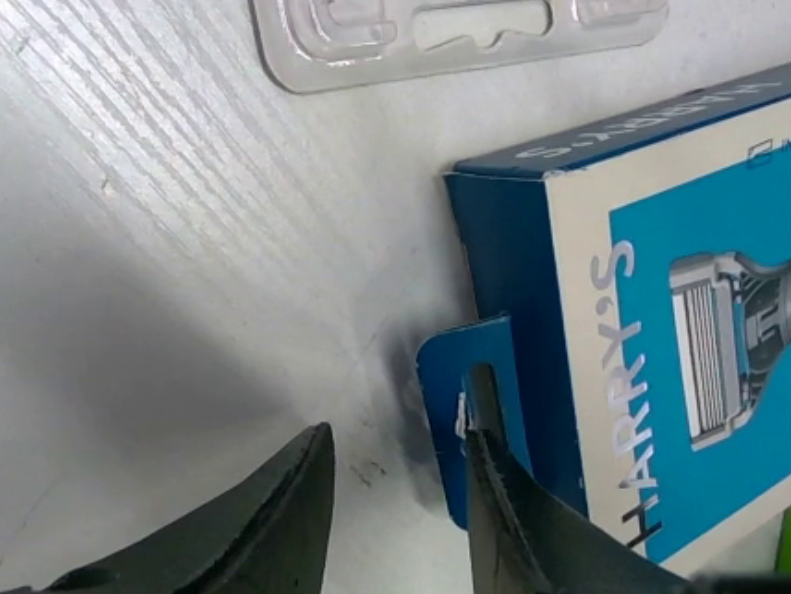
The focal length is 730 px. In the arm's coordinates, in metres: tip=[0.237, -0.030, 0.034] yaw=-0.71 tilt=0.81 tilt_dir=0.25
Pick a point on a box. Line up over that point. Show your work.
Box: pixel (736, 278)
Going straight down, the gripper lands at: (361, 412)
Error right in the image ≈ 0.078 m
Error up in the image ≈ 0.030 m
Image right, in the arm's axes = (cos(yaw), sin(yaw)) = (cos(-0.71), sin(-0.71)) = (0.758, -0.652)
Image up, in the arm's axes = (-sin(yaw), cos(yaw)) = (0.652, 0.758)
Move = error right * image right + error up * image up = 0.078 * (0.758, -0.652) + 0.030 * (0.652, 0.758) = (0.079, -0.028) m
New position = tip + move = (0.237, -0.030) + (0.079, -0.028) = (0.316, -0.058) m
Distance to move = sqrt(0.079^2 + (-0.028)^2) = 0.084 m
Lined up before the move (within 0.02 m)? 0.084 >= 0.02, so no
